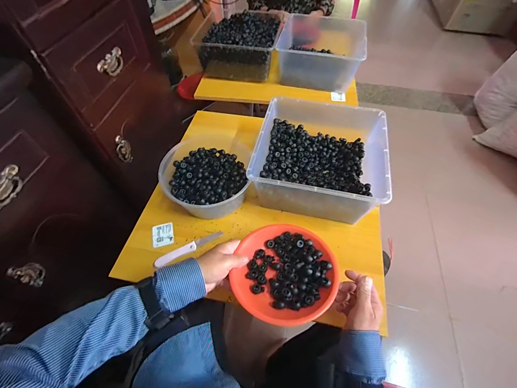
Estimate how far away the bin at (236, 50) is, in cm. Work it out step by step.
Opposite edges: (191, 40), (276, 40)
Physical span parallel to the image plane ≈ 34.3 cm
Span in the image = 276 - 191 = 85 px
Focal length ≈ 260 px
Depth = focal length · physical span / span in the image = 260 · 34.3 / 85 = 104.9 cm
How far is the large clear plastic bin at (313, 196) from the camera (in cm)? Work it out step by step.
Opposite edges: (246, 169), (390, 168)
Physical span parallel to the image plane ≈ 37.9 cm
Span in the image = √((390 - 246)² + (169 - 168)²) = 144 px
Depth = focal length · physical span / span in the image = 260 · 37.9 / 144 = 68.4 cm
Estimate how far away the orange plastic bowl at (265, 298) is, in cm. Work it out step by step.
Opposite edges: (228, 275), (339, 275)
Physical span parallel to the image plane ≈ 20.9 cm
Span in the image = 339 - 228 = 111 px
Depth = focal length · physical span / span in the image = 260 · 20.9 / 111 = 49.0 cm
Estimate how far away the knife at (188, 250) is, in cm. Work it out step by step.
Opposite edges: (153, 265), (222, 232)
Physical span parallel to the image plane ≈ 18.4 cm
Span in the image = √((222 - 153)² + (265 - 232)²) = 76 px
Depth = focal length · physical span / span in the image = 260 · 18.4 / 76 = 62.9 cm
